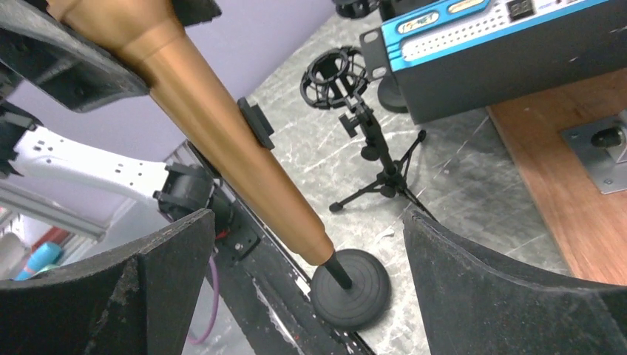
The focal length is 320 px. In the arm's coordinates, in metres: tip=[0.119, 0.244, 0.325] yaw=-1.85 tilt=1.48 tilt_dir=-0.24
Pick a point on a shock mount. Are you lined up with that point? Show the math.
Shock mount: at (336, 74)
Spot straight below the gripper: (424, 325)
Error right in the picture ≈ -0.023 m
Error up in the picture ≈ 0.240 m
Picture right, in the arm's axes = (cos(yaw), sin(yaw)) = (cos(-1.85), sin(-1.85)) = (-0.276, -0.961)
Picture up, in the arm's axes = (-sin(yaw), cos(yaw)) = (0.961, -0.276)
Move = error right × picture right + error up × picture up = -0.023 × (-0.276, -0.961) + 0.240 × (0.961, -0.276) = (0.237, -0.044) m
Target = tip + move = (0.119, 0.244) + (0.237, -0.044) = (0.356, 0.200) m
Length of the move = √(0.237² + (-0.044)²) = 0.241 m
Lined up (within 0.02 m)? 0.241 ≥ 0.02, so no
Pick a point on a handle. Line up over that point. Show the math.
Handle: at (222, 126)
Spot straight below the gripper: (424, 325)
Error right in the picture ≈ -0.036 m
Error up in the picture ≈ 0.047 m
Picture right, in the arm's axes = (cos(yaw), sin(yaw)) = (cos(-1.85), sin(-1.85)) = (-0.276, -0.961)
Picture up, in the arm's axes = (-sin(yaw), cos(yaw)) = (0.961, -0.276)
Move = error right × picture right + error up × picture up = -0.036 × (-0.276, -0.961) + 0.047 × (0.961, -0.276) = (0.055, 0.022) m
Target = tip + move = (0.119, 0.244) + (0.055, 0.022) = (0.174, 0.266) m
Length of the move = √(0.055² + 0.022²) = 0.059 m
Lined up to begin with (within 0.02 m)? 0.059 ≥ 0.02, so no
